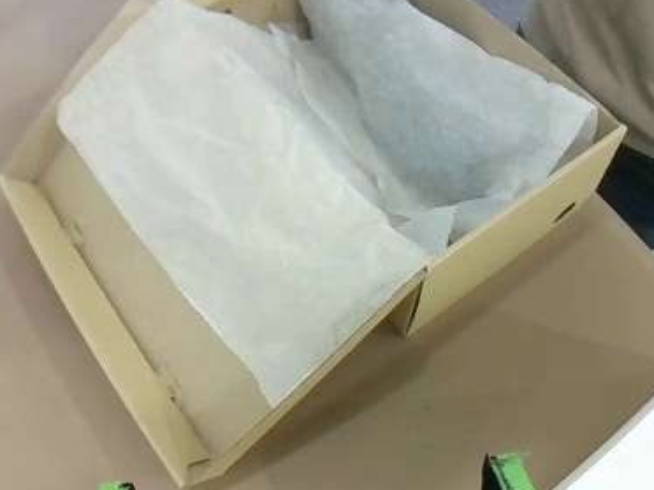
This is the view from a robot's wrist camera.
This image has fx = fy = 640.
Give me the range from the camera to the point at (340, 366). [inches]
I'd say 18.7 in.
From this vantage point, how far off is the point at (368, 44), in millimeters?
I'd say 505 mm.
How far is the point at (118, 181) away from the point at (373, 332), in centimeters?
About 22.5 cm.
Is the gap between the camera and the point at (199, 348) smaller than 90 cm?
Yep.
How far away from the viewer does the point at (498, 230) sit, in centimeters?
I'd estimate 41.2 cm.
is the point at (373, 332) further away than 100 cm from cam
Nope.
